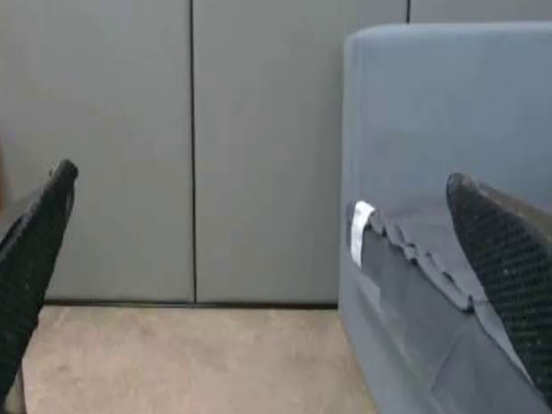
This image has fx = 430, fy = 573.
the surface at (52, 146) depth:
1128 mm
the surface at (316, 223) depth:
1217 mm
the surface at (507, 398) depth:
378 mm
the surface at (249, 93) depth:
1150 mm
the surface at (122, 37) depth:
1100 mm
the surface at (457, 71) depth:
969 mm
